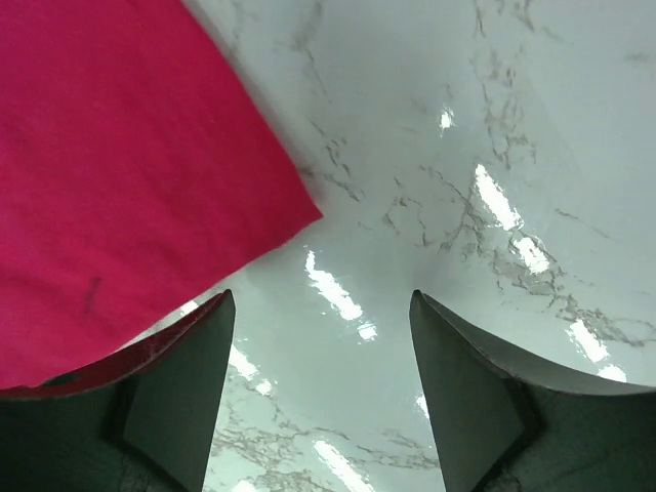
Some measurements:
Question: From the camera, how far is the spot at pixel column 186, row 190? [centimetres] Round it.
Answer: 15 cm

Question: The spot at pixel column 186, row 190 from the spot at pixel column 162, row 281, distance? [centimetres] Round it.
Answer: 4 cm

Question: How far is it from the spot at pixel column 508, row 331 over to the spot at pixel column 627, row 217? [centimetres] Round it.
Answer: 6 cm

Question: What's the depth of the spot at pixel column 44, row 337 in this frame? [centimetres] Round it.
Answer: 19 cm

